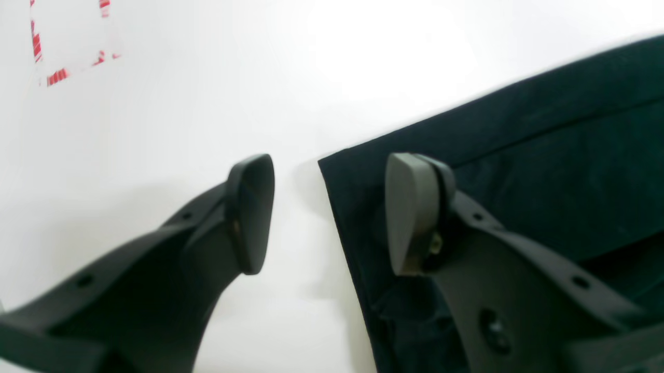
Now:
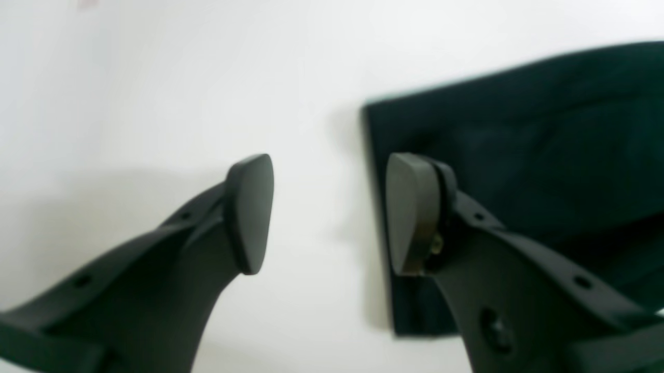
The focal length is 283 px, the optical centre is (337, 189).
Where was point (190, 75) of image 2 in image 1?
[159, 153]
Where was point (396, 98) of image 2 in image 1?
[351, 152]
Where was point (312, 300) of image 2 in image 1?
[300, 355]
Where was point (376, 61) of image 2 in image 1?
[327, 118]
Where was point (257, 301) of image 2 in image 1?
[249, 359]
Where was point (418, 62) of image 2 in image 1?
[367, 114]
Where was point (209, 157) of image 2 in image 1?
hidden
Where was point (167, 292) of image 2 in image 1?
on the gripper
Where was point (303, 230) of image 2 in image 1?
[281, 289]
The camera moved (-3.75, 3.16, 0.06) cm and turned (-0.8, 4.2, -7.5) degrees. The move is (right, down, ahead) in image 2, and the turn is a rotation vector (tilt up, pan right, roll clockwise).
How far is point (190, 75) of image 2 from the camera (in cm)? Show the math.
In image 1: (159, 153)
Lens distortion: small
Corrected for the turn = (159, 153) rotated by (0.8, -4.2, 7.5) degrees = (135, 121)
Disparity in x = 135 - 190 = -55 px
Pixels from centre = 135 - 337 = -202 px
Depth = (focal length × move right - pixels from centre × move ahead) / disparity = (283 × (-3.75) - (-202) × 0.06) / (-55) = (-1061.25 - (-12.12)) / (-55) = -1049.13 / (-55) = 19.1 cm
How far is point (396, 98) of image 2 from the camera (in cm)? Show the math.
In image 1: (351, 152)
Lens distortion: small
Corrected for the turn = (351, 152) rotated by (0.8, -4.2, 7.5) degrees = (335, 149)
Disparity in x = 335 - 396 = -61 px
Pixels from centre = 335 - 337 = -2 px
Depth = (focal length × move right - pixels from centre × move ahead) / disparity = (283 × (-3.75) - (-2) × 0.06) / (-61) = (-1061.25 - (-0.12)) / (-61) = -1061.13 / (-61) = 17.4 cm
